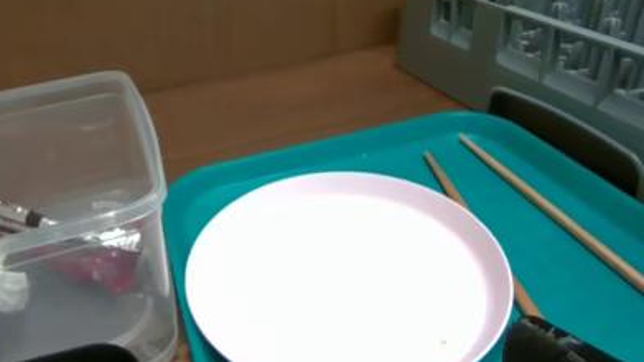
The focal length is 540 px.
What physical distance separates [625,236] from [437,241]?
12.2 centimetres

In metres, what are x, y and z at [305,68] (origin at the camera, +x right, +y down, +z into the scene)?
(-0.021, -0.134, 0.630)

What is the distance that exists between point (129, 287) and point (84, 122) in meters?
0.172

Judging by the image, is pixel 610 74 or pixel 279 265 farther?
pixel 610 74

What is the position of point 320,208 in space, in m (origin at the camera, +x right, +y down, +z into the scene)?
(-0.003, 0.019, 0.387)

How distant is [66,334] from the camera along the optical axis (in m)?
0.245

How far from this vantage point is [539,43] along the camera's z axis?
0.463m

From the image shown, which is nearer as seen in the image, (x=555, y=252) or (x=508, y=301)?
(x=508, y=301)

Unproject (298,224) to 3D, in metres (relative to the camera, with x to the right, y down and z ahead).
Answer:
(-0.017, 0.030, 0.376)

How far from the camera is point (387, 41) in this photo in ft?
2.249

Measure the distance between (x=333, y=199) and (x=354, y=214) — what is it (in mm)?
20

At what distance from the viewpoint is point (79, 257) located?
0.758 feet

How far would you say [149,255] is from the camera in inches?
9.79

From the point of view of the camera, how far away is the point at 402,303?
32.1 cm

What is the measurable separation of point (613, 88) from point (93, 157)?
0.387 m

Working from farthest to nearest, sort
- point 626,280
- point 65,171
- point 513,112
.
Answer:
point 513,112 → point 65,171 → point 626,280

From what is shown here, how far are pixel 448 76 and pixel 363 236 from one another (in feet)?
0.835

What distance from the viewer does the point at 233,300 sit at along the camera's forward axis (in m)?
0.318

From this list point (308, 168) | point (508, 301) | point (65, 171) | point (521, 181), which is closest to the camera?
point (508, 301)

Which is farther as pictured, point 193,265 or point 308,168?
point 308,168

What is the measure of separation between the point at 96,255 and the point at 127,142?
0.162 metres

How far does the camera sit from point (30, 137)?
36.0cm

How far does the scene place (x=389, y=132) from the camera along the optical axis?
18.43 inches
